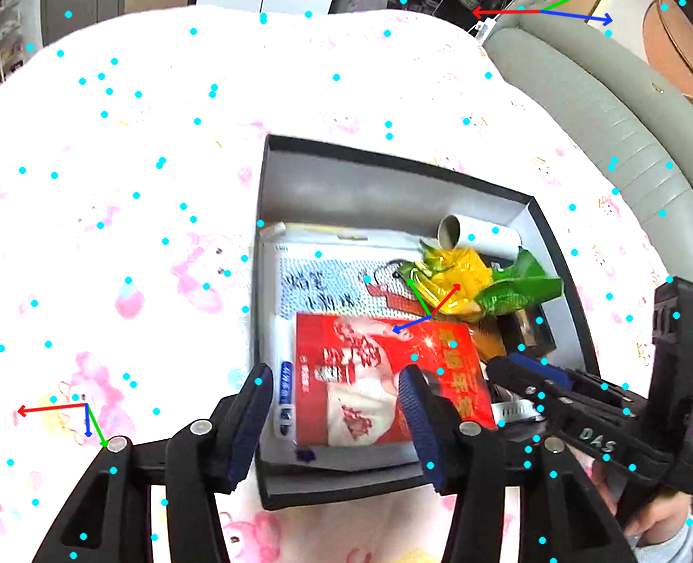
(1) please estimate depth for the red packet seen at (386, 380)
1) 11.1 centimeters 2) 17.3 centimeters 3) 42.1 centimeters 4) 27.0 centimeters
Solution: 2) 17.3 centimeters
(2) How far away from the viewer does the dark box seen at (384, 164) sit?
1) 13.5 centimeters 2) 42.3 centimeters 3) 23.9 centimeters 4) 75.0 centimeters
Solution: 3) 23.9 centimeters
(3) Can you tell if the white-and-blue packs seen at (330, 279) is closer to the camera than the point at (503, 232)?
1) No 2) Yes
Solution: 2) Yes
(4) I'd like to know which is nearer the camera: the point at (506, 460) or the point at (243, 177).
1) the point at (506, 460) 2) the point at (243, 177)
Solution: 1) the point at (506, 460)
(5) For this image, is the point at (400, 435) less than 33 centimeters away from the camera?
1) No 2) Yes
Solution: 2) Yes
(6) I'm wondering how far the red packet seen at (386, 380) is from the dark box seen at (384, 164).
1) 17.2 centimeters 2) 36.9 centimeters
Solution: 1) 17.2 centimeters
